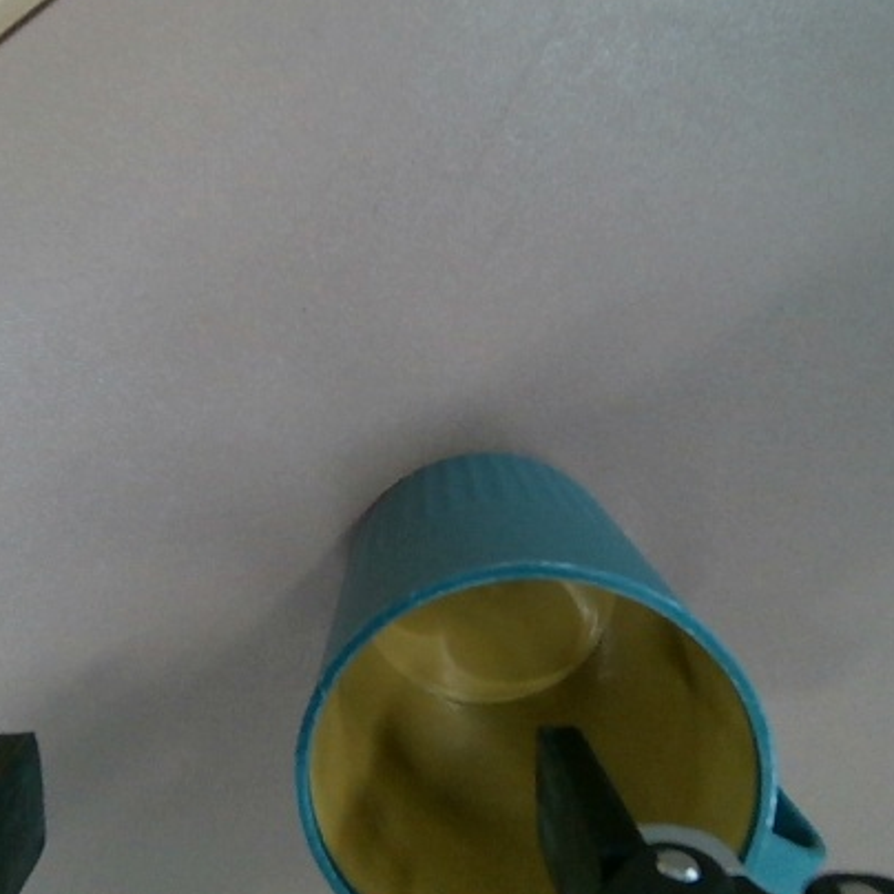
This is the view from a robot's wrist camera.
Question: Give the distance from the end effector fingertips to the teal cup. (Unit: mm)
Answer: 91 mm

